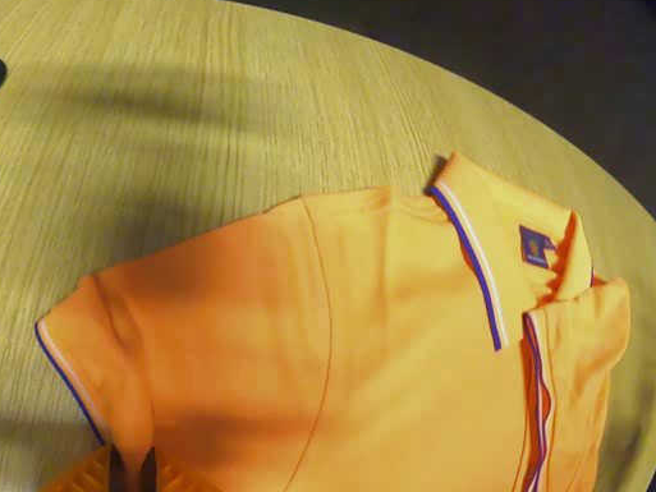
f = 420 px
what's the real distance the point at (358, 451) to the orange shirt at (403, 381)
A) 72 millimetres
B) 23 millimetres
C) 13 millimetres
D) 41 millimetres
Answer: D
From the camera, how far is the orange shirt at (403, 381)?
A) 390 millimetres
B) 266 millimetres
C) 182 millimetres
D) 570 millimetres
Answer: C
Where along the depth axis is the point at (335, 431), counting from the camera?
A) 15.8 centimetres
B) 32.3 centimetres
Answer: A
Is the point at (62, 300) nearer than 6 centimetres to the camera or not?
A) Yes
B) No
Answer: B
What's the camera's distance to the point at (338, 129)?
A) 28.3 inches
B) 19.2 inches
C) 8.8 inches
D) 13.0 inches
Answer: C
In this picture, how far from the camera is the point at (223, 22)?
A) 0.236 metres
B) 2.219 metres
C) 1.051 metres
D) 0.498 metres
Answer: A
